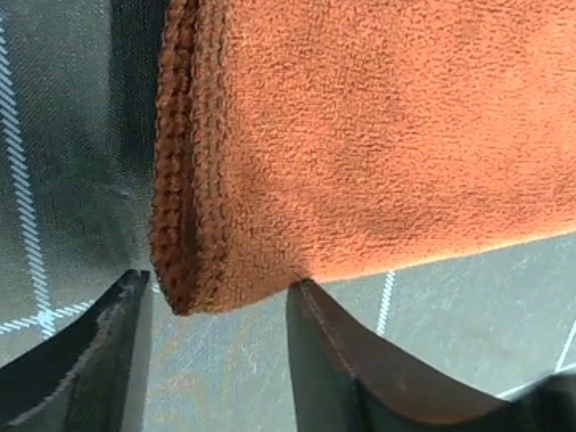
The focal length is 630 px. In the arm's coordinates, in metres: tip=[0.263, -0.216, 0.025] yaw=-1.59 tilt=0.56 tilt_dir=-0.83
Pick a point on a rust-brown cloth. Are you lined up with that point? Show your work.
Rust-brown cloth: at (451, 40)
Spot straight below the gripper: (218, 288)
Error right in the image ≈ 0.057 m
Error up in the image ≈ 0.053 m
Image right, in the arm's axes = (cos(yaw), sin(yaw)) = (cos(-1.59), sin(-1.59)) = (-0.019, -1.000)
Image up, in the arm's axes = (-sin(yaw), cos(yaw)) = (1.000, -0.019)
Move = error right × image right + error up × image up = 0.057 × (-0.019, -1.000) + 0.053 × (1.000, -0.019) = (0.052, -0.058) m
Target = tip + move = (0.263, -0.216) + (0.052, -0.058) = (0.315, -0.274) m
Length of the move = √(0.052² + (-0.058)²) = 0.078 m
Lined up (within 0.02 m)? 0.078 ≥ 0.02, so no
